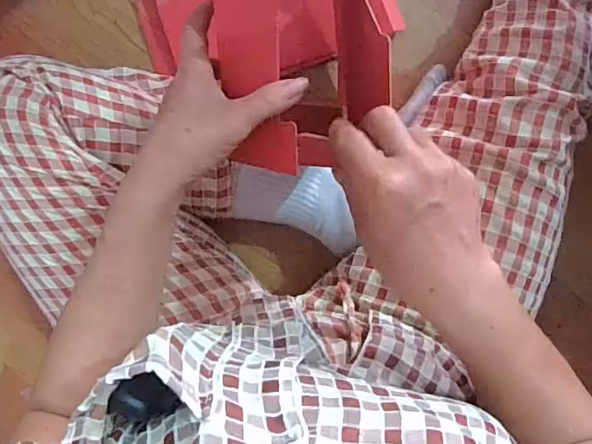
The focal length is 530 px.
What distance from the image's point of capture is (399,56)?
1.811ft

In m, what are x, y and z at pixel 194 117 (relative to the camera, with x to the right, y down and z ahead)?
(-0.065, -0.067, 0.334)

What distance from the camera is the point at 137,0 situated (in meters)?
0.54

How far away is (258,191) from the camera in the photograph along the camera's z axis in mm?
511

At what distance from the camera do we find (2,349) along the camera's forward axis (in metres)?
0.61

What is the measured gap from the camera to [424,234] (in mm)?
286

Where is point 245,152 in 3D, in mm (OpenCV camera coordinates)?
(-36, -49, 376)

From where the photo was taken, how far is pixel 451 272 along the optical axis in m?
0.29

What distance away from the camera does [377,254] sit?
30.2cm

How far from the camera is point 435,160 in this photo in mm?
291

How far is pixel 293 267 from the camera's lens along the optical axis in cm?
58.0
